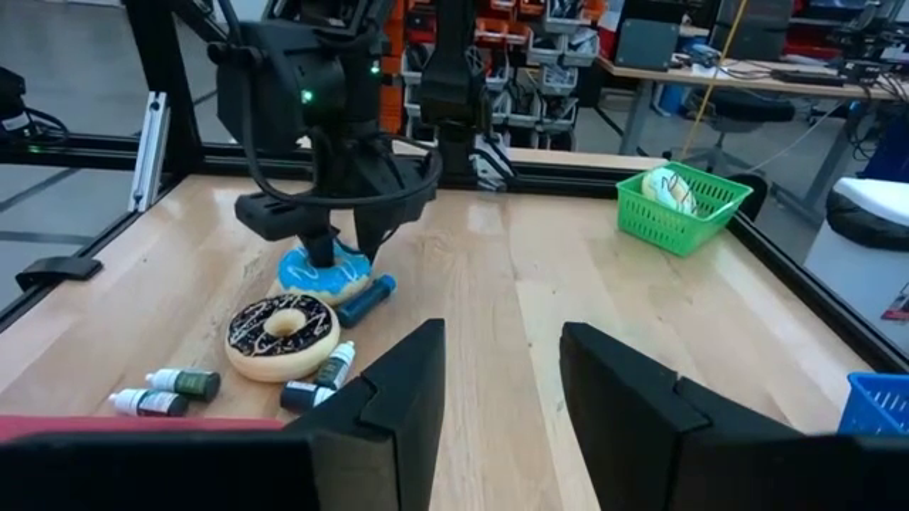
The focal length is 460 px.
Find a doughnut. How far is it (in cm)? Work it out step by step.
Location: (286, 328)
Edge pixels: (226, 337), (337, 337)
Span in the image = 337 - 226 = 111 px
Actual span ≈ 8.0 cm
Distance = focal length * actual span / span in the image = 460 * 8.0 / 111 = 33.2 cm
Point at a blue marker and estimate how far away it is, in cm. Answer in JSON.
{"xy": [355, 310], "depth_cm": 38.6}
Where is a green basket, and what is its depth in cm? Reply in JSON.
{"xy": [676, 232], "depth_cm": 51.5}
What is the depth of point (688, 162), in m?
3.047
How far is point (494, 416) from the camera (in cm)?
32.4
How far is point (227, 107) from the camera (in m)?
0.292
